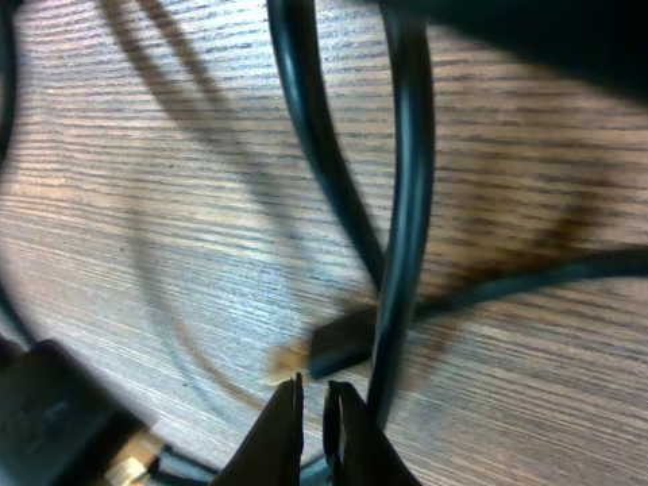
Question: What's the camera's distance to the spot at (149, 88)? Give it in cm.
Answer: The camera is 11.9 cm from the spot at (149, 88).

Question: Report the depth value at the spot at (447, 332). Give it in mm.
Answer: 103 mm from the camera.

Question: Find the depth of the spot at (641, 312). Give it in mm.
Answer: 80 mm from the camera.

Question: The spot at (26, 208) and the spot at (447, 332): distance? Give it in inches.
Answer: Just about 7.1 in.

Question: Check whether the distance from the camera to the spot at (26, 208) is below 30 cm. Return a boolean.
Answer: true

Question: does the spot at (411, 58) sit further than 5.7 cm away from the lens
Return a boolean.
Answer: true

